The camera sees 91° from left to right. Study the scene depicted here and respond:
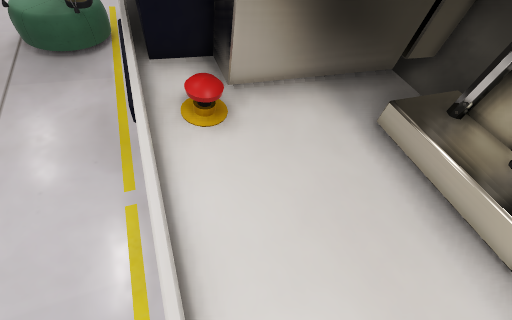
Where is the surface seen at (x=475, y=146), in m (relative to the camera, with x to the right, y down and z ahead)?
(0.226, -0.014, 0.262)

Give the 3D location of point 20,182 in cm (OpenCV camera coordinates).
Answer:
(-97.0, 9.3, 104.8)

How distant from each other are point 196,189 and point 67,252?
0.980m

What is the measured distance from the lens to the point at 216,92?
0.829 feet

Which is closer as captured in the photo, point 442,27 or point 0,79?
point 442,27

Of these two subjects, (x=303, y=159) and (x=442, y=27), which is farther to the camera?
(x=442, y=27)

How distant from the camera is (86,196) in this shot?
41.45 inches

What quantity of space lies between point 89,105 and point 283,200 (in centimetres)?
150.7

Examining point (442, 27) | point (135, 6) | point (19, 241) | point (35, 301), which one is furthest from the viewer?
point (19, 241)

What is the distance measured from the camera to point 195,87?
247 mm

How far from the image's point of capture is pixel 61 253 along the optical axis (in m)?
0.907

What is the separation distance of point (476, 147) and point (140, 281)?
992 mm

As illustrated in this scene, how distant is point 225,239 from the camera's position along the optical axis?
198 millimetres

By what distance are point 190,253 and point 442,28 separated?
0.465m

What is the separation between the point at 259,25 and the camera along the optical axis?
0.274 meters

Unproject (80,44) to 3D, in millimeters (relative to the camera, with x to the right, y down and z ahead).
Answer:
(-1116, -734, 1618)

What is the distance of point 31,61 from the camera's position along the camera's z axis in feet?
5.002

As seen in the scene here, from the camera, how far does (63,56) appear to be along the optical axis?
1.600 m

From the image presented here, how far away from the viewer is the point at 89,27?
160.6cm

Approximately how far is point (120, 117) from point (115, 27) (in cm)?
100.1

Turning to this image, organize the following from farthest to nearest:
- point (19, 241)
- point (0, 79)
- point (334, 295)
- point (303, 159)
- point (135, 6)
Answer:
point (0, 79) > point (19, 241) > point (135, 6) > point (303, 159) > point (334, 295)

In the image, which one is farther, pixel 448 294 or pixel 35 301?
pixel 35 301

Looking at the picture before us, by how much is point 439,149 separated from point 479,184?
0.044 metres
